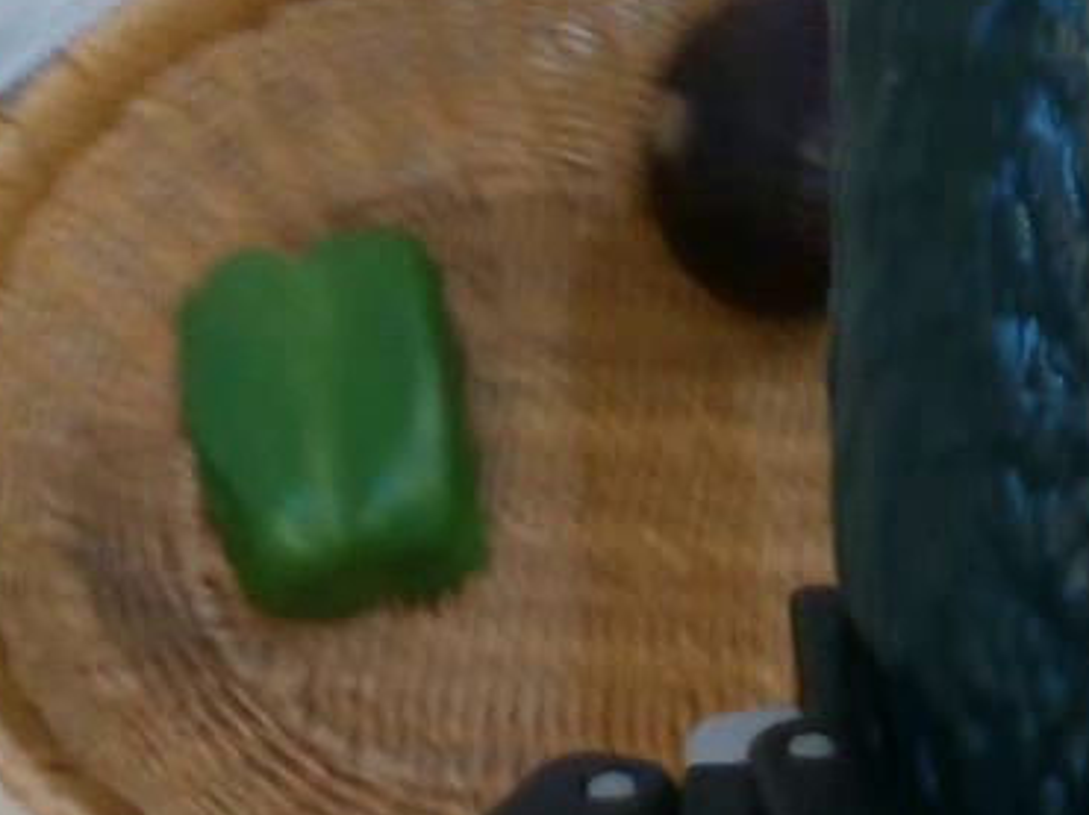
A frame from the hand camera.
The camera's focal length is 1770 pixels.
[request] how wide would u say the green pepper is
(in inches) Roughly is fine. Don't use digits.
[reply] two inches
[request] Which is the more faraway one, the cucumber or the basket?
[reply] the basket
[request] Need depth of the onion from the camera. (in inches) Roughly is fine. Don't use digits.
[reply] sixteen inches
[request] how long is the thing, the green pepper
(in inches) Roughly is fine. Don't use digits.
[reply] three inches
